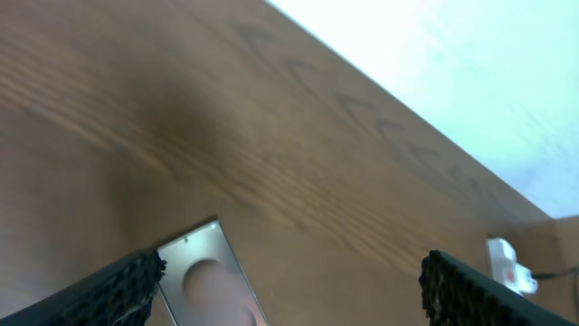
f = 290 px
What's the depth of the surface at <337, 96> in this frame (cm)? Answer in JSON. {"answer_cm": 51.1}
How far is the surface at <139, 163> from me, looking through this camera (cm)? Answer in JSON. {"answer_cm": 29.5}
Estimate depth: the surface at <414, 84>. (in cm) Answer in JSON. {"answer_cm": 58.5}
